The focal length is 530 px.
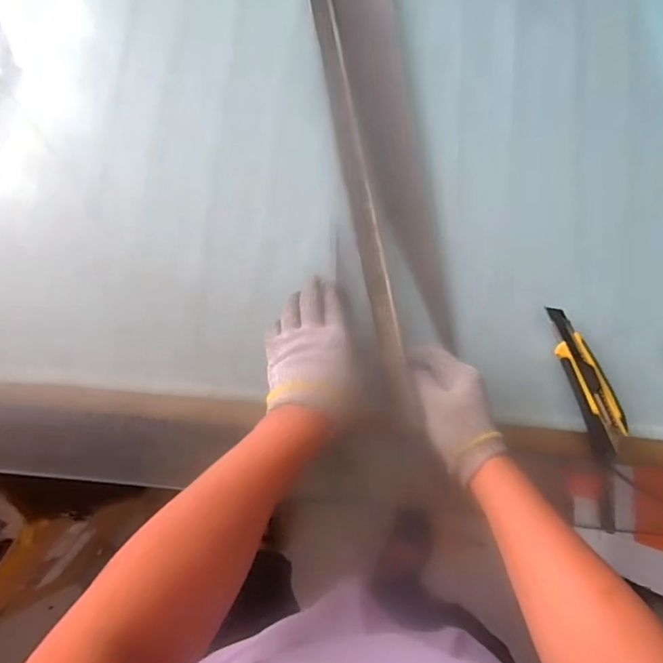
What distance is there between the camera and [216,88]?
65.2 cm

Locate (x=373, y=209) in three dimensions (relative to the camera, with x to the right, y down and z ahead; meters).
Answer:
(0.046, -0.136, 0.584)

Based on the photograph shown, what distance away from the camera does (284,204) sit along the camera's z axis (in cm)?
61.7

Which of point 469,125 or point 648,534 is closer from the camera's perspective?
point 469,125

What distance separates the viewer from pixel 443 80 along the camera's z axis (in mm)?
654

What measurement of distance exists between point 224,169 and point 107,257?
0.169 m

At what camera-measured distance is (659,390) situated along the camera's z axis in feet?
1.868

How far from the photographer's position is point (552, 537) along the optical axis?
395mm

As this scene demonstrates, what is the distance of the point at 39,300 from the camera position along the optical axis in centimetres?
58.4

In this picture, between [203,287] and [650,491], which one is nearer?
[203,287]

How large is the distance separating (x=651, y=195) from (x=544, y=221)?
12.8cm

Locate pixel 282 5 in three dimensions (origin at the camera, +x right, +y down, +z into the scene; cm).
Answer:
(-6.3, -42.1, 68.1)

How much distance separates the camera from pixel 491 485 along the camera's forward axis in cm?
43.8

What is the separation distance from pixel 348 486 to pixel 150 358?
31.03 inches

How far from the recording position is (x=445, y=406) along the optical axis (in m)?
0.477

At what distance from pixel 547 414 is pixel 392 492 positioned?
2.398ft

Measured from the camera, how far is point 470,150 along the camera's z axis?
25.21 inches

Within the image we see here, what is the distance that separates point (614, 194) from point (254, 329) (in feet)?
1.490

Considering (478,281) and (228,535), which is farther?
(478,281)

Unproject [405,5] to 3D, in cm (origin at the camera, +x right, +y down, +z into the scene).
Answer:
(9.4, -41.2, 66.7)

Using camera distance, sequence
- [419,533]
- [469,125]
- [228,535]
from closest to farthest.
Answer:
[228,535], [469,125], [419,533]

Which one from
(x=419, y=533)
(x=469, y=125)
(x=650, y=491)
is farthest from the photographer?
(x=419, y=533)

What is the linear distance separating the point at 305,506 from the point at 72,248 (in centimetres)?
85.9
